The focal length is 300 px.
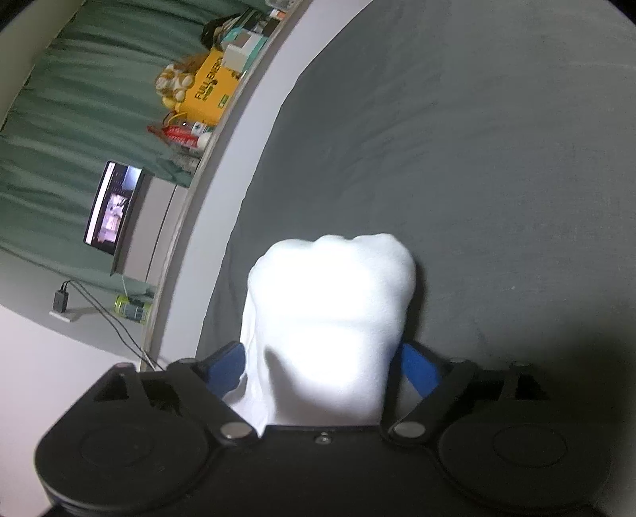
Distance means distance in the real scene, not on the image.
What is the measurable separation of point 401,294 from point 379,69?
0.925ft

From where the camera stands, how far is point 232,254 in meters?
0.61

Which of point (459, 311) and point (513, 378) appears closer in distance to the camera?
point (513, 378)

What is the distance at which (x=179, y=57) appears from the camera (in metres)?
1.03

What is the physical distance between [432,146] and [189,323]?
0.74 meters

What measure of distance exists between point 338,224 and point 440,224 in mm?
114

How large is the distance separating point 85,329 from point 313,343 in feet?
3.04

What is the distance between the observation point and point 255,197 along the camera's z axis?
1.954 feet

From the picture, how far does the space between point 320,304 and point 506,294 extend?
8.3 cm

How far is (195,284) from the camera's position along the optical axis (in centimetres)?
72.2

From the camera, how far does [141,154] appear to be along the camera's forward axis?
105.6 cm

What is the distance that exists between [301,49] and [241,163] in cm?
46.4

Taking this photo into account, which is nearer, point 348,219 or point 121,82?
point 348,219

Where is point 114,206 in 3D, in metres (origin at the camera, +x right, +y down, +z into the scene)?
(-0.678, -0.225, 0.747)

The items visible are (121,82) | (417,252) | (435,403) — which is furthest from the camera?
(121,82)

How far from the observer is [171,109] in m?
1.00

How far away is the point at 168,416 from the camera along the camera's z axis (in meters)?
0.06

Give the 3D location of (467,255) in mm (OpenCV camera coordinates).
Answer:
(67, -11, 133)

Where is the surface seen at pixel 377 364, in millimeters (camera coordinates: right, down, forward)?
(20, 36, 120)

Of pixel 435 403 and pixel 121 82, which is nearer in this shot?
pixel 435 403

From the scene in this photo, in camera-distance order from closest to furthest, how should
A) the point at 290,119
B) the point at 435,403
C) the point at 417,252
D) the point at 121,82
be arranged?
the point at 435,403, the point at 417,252, the point at 290,119, the point at 121,82

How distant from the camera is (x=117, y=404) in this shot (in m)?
0.06

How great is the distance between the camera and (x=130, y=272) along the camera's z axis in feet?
2.17
